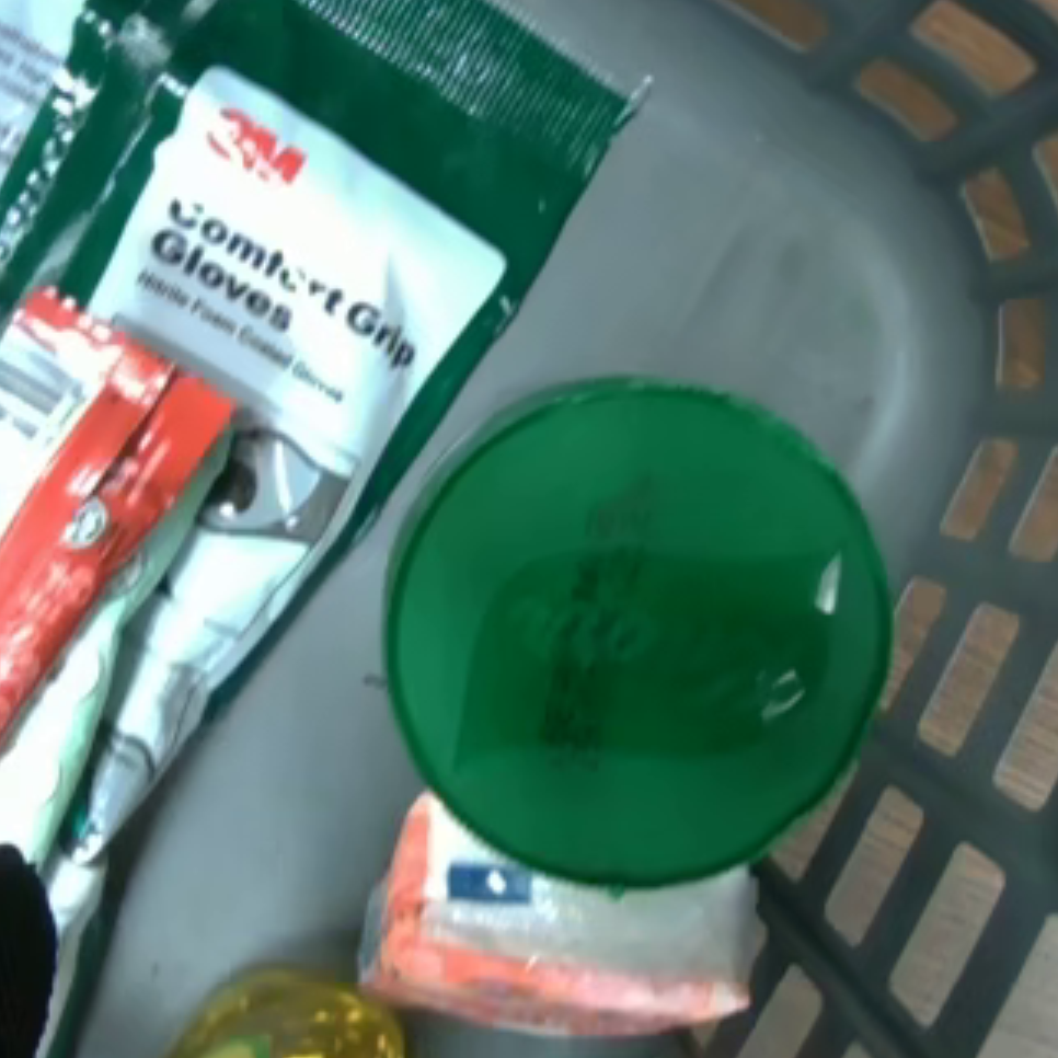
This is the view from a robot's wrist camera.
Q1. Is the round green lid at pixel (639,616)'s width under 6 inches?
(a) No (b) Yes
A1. b

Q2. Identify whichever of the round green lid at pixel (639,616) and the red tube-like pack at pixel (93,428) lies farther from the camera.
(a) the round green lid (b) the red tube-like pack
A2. b

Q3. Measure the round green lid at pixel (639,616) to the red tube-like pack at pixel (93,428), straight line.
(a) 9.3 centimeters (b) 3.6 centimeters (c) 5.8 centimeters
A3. a

